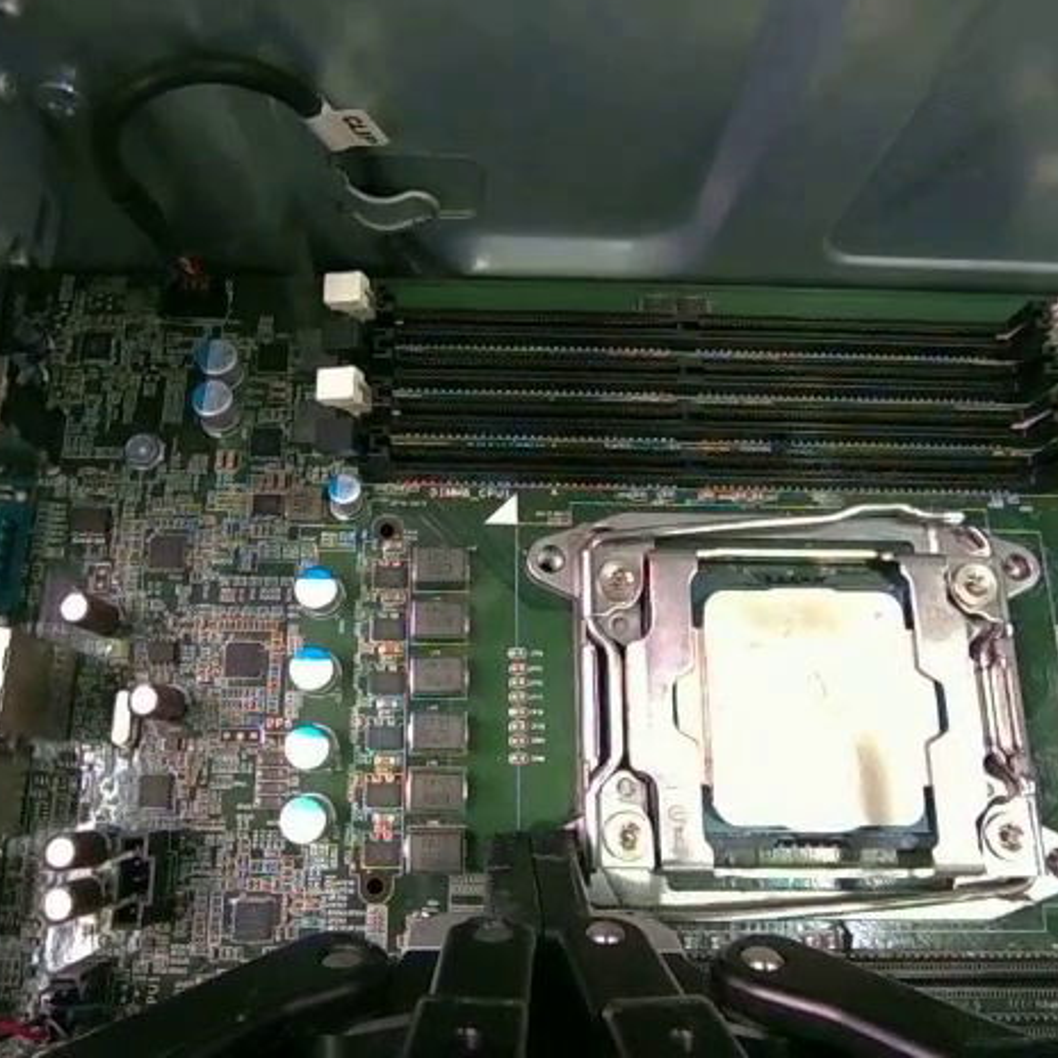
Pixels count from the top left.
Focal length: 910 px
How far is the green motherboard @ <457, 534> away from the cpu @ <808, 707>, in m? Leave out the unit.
0.074
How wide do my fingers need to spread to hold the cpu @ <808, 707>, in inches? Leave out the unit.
1.8
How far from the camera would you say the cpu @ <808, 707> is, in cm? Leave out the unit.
16.5
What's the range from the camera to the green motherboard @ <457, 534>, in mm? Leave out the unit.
181
